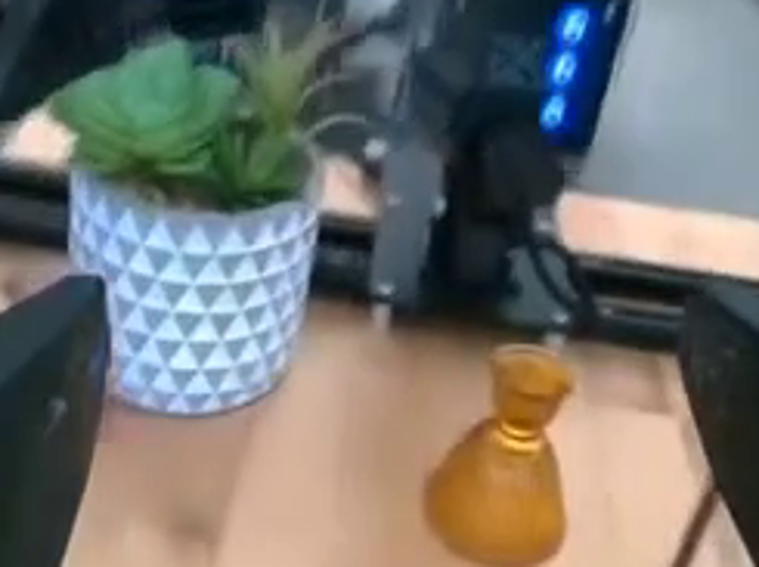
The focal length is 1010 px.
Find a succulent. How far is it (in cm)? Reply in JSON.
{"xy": [181, 122], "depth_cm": 48.9}
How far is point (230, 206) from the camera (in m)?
0.488
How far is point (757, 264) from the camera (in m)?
0.724
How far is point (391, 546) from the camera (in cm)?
46.6
